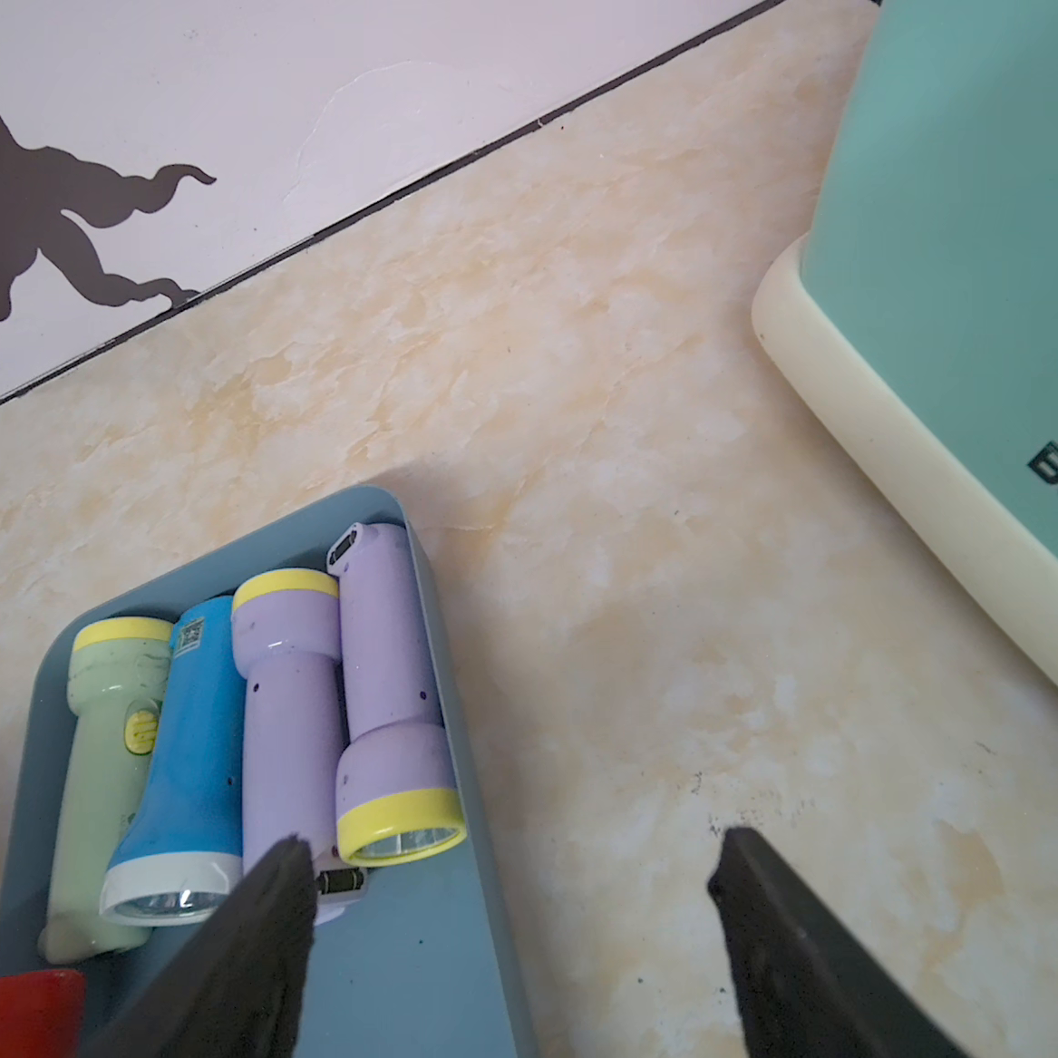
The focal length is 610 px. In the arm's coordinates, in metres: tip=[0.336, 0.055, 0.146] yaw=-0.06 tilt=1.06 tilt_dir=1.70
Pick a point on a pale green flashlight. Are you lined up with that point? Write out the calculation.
Pale green flashlight: at (100, 754)
Where the gripper would land if lowered vertically: (650, 912)
Gap right in the picture: about -0.216 m
Gap up in the picture: about 0.052 m
Picture right, in the arm's axes = (cos(yaw), sin(yaw)) = (cos(-0.06), sin(-0.06)) = (0.998, -0.060)
Picture up, in the arm's axes = (-sin(yaw), cos(yaw)) = (0.060, 0.998)
Move = gap right * picture right + gap up * picture up = -0.216 * (0.998, -0.060) + 0.052 * (0.060, 0.998) = (-0.212, 0.065) m
Goal = tip + move = (0.336, 0.055) + (-0.212, 0.065) = (0.124, 0.120) m
Length of the move = sqrt((-0.212)^2 + 0.065^2) = 0.222 m
Lined up (within 0.02 m)? 0.222 >= 0.02, so no
